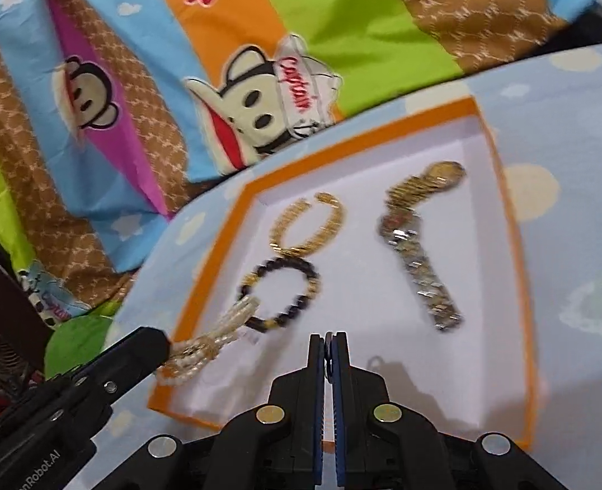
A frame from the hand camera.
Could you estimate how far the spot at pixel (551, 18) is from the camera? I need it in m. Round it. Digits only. 0.22
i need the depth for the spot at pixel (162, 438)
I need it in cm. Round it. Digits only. 7
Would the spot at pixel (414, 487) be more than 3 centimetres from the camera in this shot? yes
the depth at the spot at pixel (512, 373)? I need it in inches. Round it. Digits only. 4
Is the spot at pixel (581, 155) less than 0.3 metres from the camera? yes
